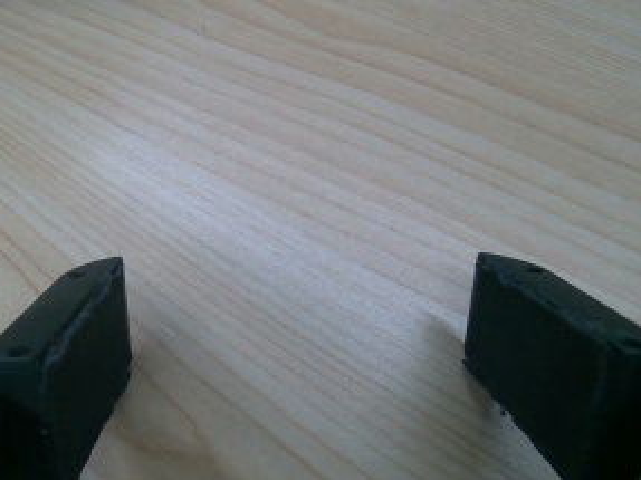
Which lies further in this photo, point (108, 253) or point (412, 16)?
point (412, 16)

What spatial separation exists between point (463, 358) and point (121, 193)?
9.0 centimetres

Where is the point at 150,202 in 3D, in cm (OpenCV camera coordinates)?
(-4.3, -1.0, 12.0)

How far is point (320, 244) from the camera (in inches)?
4.67

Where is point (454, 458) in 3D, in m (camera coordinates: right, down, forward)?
(0.026, 0.043, 0.097)

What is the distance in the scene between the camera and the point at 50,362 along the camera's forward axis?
56mm

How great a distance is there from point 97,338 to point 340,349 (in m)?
0.053

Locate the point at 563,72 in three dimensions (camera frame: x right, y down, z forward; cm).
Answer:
(7.3, -5.1, 15.9)

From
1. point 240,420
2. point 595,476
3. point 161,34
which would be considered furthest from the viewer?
point 161,34

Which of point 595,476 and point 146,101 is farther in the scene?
point 146,101

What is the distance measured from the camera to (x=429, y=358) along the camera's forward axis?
107 mm

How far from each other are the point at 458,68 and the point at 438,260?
0.228 ft

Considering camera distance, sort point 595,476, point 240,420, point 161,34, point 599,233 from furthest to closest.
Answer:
point 161,34, point 599,233, point 240,420, point 595,476

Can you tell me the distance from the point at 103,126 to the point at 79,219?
31mm

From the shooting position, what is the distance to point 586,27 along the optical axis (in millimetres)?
171

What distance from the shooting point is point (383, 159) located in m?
0.134

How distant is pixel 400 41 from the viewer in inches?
6.32

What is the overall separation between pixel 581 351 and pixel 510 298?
0.048ft

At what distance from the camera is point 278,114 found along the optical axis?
0.456 feet

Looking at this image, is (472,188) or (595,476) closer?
(595,476)

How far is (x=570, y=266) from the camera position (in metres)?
0.122

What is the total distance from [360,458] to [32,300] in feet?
0.259

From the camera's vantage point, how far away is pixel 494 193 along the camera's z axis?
0.132m
